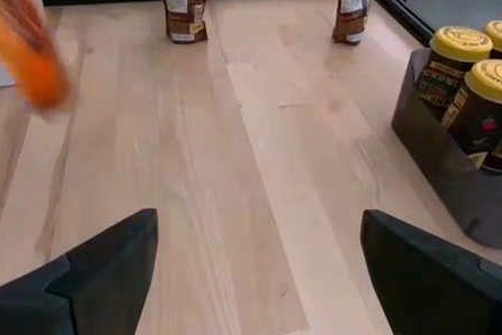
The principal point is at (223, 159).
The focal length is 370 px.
Q1. Relative to the gripper's fingertips, what are the x, y and z of the yellow-lidded jar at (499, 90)? Camera axes x right, y down, z forward; units centimetres.
A1. [19.8, -7.1, 16.9]

